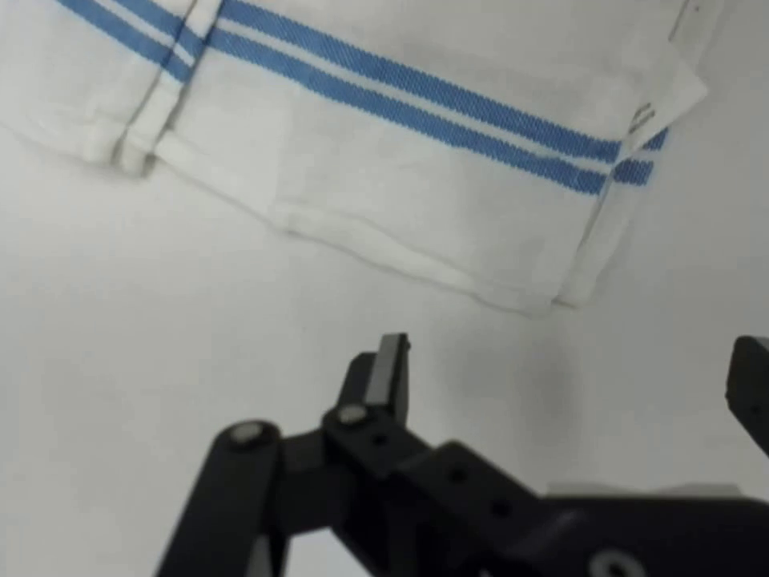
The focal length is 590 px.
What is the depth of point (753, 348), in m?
0.151
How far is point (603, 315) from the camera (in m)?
0.258
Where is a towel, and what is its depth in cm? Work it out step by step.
Pixel: (374, 152)
Edge pixels: (70, 157), (655, 157)
Size in pixels = 655 - 70 = 585 px
Actual size: about 26.6 cm
Distance = focal length * actual size / size in pixels = 590 * 26.6 / 585 = 26.8 cm
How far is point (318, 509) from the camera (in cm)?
11.4
